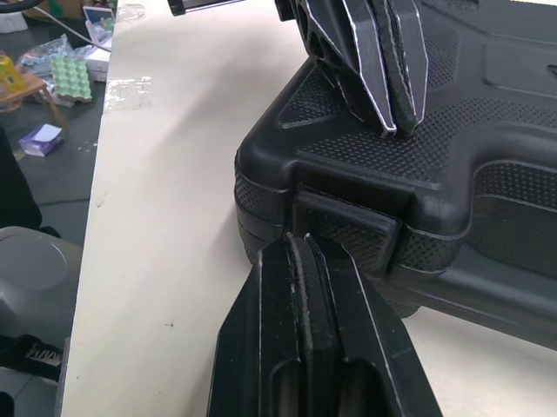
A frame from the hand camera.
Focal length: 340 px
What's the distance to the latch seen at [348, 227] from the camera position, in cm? Roughly 9.3 cm from the viewpoint.
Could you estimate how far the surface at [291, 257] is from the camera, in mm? Looks like 81 mm.
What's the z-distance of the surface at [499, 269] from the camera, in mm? Close to 93 mm.
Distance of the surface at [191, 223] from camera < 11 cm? No
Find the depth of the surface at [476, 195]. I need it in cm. Around 11.3 cm.
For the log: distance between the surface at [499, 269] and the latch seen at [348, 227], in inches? About 1.7 in, straight-line.
